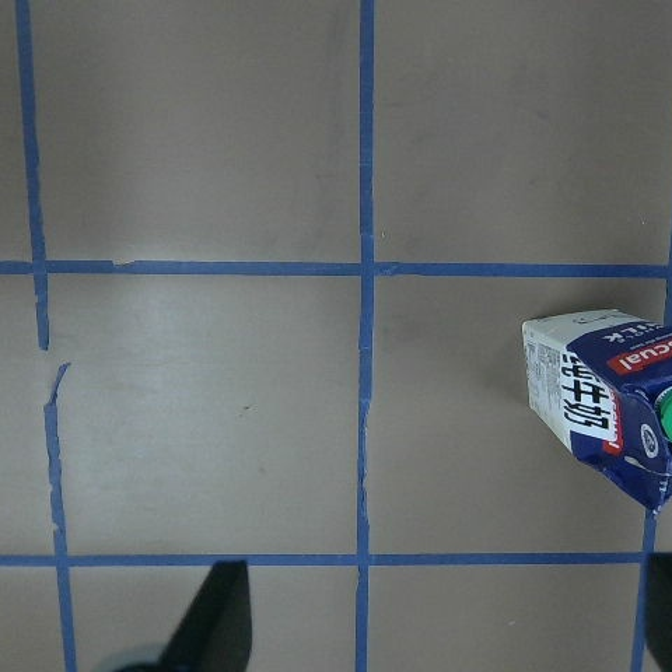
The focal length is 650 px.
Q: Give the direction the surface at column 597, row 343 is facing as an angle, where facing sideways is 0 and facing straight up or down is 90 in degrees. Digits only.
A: 4
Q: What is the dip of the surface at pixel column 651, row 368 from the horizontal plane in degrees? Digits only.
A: 68
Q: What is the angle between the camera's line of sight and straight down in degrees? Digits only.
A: 10
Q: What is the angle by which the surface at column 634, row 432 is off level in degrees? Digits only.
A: 78
